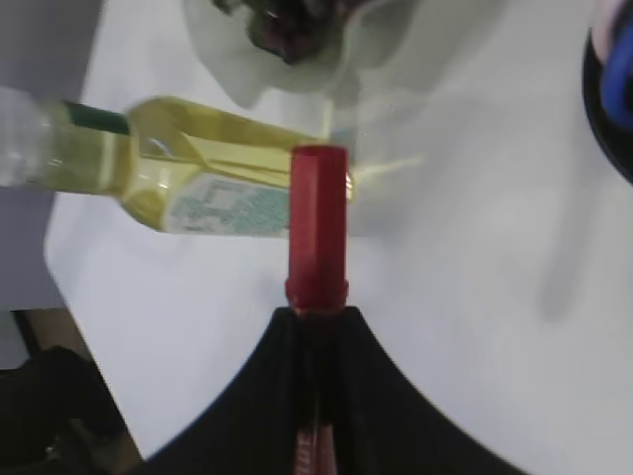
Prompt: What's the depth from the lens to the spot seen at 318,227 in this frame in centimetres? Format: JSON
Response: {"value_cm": 10.1}

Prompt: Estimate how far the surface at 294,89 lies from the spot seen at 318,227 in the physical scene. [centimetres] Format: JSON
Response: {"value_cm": 20.9}

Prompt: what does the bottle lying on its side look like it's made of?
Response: clear plastic or glass

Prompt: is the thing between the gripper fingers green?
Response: no, it's red

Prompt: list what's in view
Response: A red stick-like object in dark gripper fingers, a yellowish bottle on its side, a pale dish with something dark in it, a black rounded item with something blue by it, and a white table.

